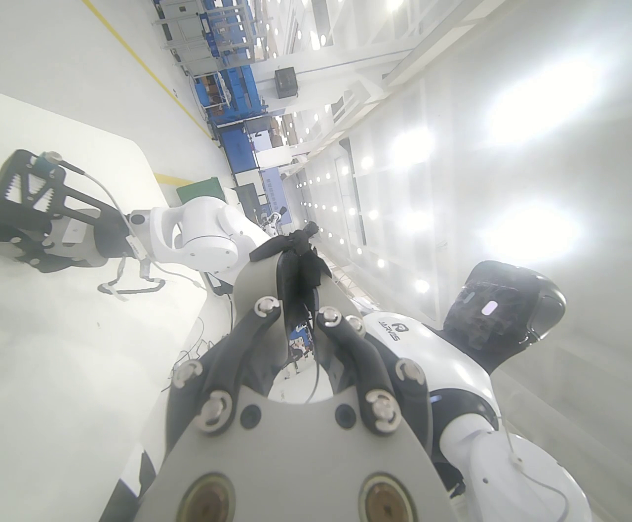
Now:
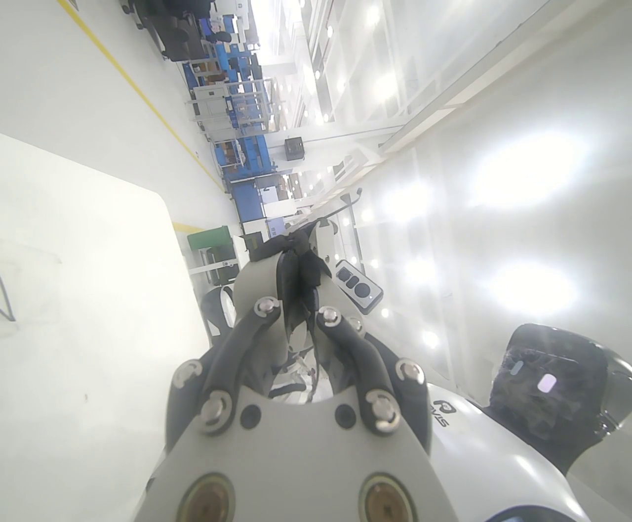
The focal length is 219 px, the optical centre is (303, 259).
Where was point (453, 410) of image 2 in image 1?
[406, 329]
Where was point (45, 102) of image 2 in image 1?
out of view
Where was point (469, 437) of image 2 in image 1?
[414, 347]
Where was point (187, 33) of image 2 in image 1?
out of view
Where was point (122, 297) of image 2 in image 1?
hidden
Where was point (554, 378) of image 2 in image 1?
[495, 304]
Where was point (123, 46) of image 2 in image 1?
out of view
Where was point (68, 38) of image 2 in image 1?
out of view
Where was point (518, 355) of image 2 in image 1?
[472, 287]
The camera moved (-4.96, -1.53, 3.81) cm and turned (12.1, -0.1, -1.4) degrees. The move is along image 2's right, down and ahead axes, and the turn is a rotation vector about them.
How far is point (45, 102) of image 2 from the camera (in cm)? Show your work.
Match in image 1: out of view, so can't triangulate
Depth by eye: about 117.8 cm
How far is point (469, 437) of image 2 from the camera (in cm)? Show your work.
Match in image 1: (414, 347)
Lens distortion: small
Corrected for the turn = (414, 347) rotated by (-12.1, 0.1, 1.4) degrees = (425, 410)
Parallax in x = 425 - 469 = -44 px
Pixels from centre = 425 - 303 = 122 px
Depth = (focal length * move right - pixels from centre * move ahead) / parallax = (219 * (-4.96) - 122 * 3.81) / (-44) = (-1086.24 - 464.82) / (-44) = -1551.06 / (-44) = 35.3 cm
